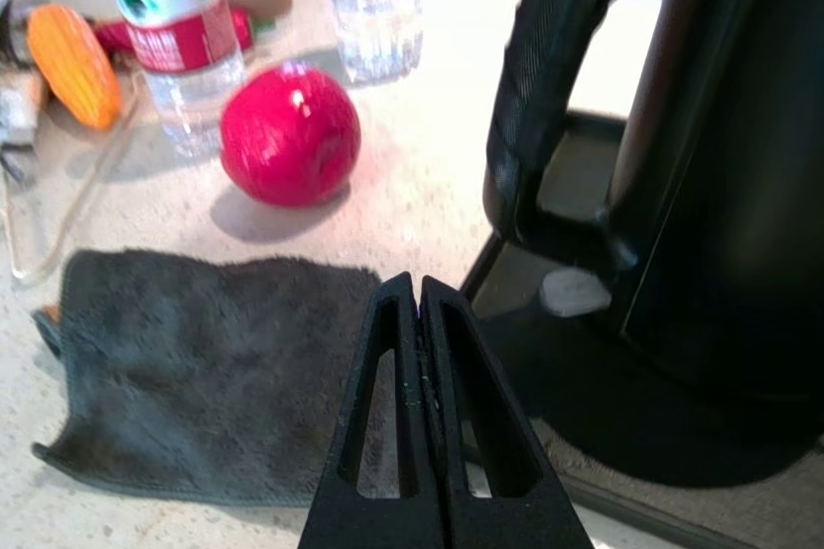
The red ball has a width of 76mm.
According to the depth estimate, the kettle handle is 192mm from the camera.
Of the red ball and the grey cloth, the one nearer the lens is the grey cloth.
